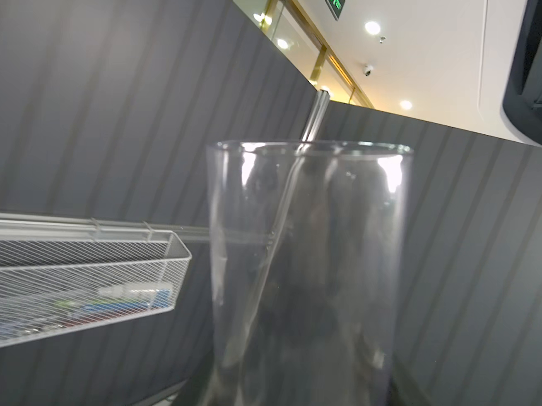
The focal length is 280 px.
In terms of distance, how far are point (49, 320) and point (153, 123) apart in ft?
1.086

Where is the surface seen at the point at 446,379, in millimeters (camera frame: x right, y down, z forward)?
(408, 383, 627)

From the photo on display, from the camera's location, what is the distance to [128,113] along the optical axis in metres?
0.514

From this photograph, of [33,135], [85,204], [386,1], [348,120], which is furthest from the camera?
[386,1]

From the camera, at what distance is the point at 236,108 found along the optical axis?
67.6cm

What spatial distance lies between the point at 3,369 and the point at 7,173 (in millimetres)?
334

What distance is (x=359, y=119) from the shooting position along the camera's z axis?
815mm

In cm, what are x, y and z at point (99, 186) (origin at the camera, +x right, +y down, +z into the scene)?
(-30.2, -2.9, 53.0)

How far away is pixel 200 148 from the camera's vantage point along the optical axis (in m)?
0.648

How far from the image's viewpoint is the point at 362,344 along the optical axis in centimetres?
6.8

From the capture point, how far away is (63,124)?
0.457 m

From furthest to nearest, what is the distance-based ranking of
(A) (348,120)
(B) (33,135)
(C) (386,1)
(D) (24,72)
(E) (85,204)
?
(C) (386,1)
(A) (348,120)
(E) (85,204)
(B) (33,135)
(D) (24,72)

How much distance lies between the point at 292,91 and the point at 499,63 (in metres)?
2.284

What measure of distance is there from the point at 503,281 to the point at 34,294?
0.857 m

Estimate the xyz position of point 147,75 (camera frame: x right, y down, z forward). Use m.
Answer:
(-0.218, -0.214, 0.510)

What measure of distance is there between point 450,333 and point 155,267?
665mm

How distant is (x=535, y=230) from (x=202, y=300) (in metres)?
0.852

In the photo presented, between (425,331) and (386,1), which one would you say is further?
(386,1)

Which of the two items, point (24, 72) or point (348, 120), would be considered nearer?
point (24, 72)

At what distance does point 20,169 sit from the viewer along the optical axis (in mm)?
444

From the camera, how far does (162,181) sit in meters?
0.613

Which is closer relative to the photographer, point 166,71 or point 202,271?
point 166,71

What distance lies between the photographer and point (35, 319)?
0.429 metres
